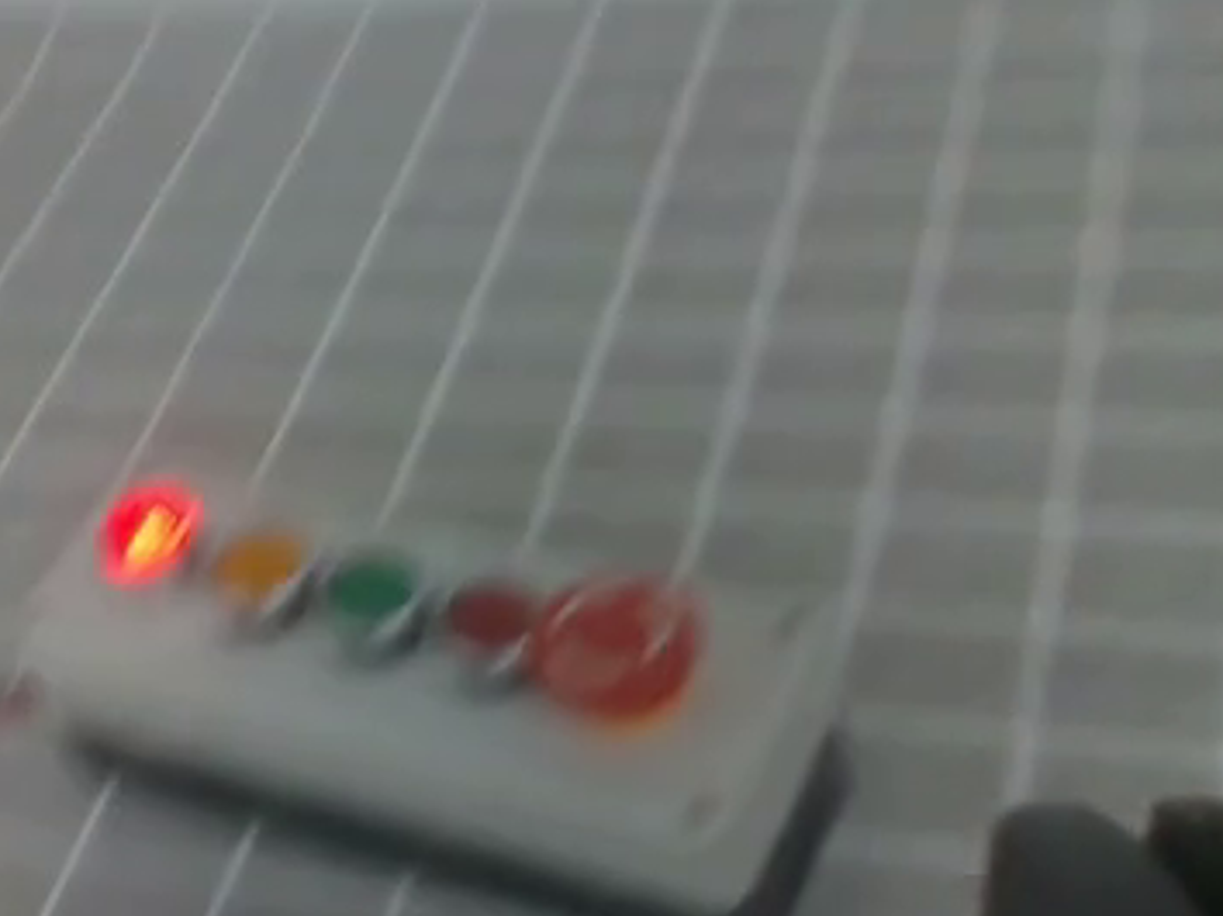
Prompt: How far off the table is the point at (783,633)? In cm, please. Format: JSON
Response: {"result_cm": 6.6}

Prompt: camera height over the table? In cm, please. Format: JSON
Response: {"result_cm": 42.9}

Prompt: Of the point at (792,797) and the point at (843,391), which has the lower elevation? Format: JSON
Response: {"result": "point at (843,391)"}

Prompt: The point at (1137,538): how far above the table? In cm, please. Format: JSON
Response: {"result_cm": 0.0}

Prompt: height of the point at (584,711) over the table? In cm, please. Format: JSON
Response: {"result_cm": 7.4}

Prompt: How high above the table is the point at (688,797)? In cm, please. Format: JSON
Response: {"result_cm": 6.5}

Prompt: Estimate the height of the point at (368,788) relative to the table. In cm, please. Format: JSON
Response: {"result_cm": 4.4}

